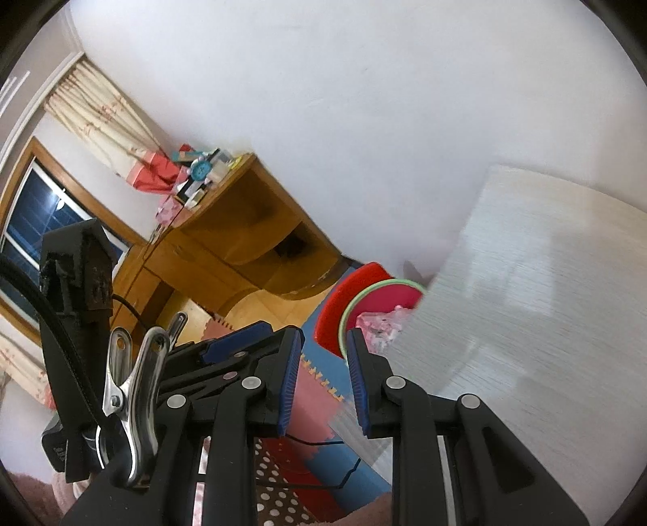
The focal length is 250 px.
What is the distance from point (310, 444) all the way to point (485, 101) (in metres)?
1.226

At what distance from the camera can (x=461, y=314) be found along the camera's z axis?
20.5 centimetres

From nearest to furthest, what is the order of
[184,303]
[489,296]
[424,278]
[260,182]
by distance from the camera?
[489,296]
[424,278]
[260,182]
[184,303]

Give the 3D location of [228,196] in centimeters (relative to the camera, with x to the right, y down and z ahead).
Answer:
(-49.0, -39.0, 118.6)

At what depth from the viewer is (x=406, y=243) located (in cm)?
69.1

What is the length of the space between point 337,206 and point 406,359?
25.62 inches

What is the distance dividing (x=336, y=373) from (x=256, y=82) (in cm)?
110.6

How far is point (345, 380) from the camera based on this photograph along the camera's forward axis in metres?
1.019

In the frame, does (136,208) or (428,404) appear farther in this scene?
(136,208)

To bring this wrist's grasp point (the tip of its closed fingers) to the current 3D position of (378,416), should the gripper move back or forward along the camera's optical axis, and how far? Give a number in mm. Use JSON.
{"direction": "back", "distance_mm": 63}

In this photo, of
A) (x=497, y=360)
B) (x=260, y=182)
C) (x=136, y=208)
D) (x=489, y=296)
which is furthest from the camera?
(x=136, y=208)

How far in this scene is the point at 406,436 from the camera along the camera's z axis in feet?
0.176

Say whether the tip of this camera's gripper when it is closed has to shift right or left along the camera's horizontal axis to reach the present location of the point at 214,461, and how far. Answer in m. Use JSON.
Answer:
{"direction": "left", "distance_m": 0.028}

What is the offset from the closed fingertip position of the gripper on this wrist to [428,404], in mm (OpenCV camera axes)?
(32, 5, -64)

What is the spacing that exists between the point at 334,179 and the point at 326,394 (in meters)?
0.885

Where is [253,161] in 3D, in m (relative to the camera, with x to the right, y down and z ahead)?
(-0.258, -0.411, 0.842)

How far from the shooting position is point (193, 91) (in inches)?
24.43

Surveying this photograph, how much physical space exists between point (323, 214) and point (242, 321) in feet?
3.487

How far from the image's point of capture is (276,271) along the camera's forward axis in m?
1.505

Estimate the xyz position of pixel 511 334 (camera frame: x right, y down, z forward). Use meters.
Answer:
(0.163, 0.054, 0.167)

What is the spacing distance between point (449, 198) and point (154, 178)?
158.6cm

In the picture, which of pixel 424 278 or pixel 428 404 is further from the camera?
pixel 424 278

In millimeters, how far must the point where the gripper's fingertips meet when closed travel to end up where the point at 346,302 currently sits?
552

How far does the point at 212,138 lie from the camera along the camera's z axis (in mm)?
941

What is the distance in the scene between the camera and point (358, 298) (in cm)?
62.5

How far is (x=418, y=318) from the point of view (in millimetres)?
231

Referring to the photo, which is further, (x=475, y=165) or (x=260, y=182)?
(x=260, y=182)
